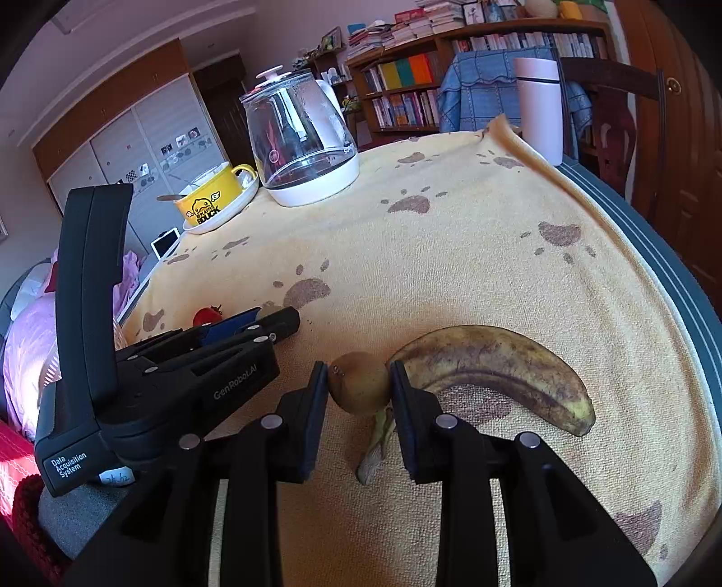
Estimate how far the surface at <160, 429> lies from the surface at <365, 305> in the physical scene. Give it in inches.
6.2 in
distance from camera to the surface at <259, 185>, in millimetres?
500 mm
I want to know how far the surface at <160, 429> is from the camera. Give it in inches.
2.6 in
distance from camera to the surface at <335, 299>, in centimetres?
21.9 cm
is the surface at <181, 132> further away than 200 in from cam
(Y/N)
N
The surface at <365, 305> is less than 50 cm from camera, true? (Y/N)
Y
